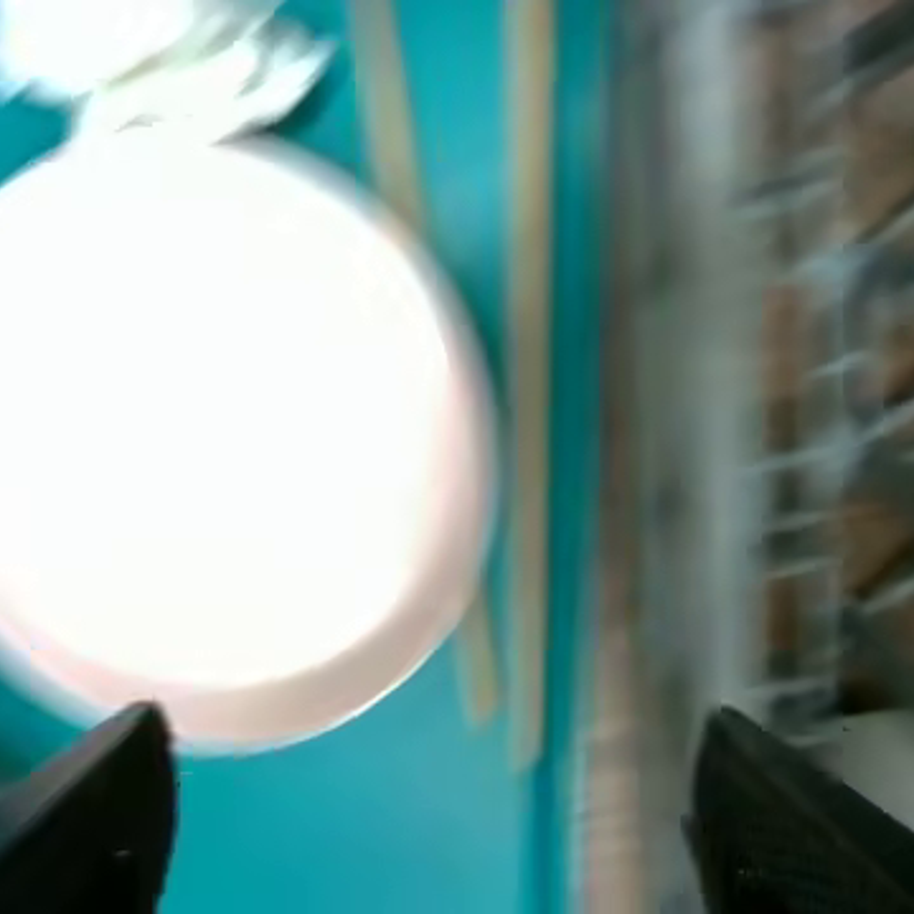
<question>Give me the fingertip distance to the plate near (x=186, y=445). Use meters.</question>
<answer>0.189m</answer>
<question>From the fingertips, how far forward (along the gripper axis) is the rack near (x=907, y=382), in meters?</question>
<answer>0.145m</answer>
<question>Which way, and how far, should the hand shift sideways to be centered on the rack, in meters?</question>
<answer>right 0.132m</answer>
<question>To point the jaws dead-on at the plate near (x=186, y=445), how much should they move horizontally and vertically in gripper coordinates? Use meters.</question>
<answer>left 0.079m / down 0.036m</answer>
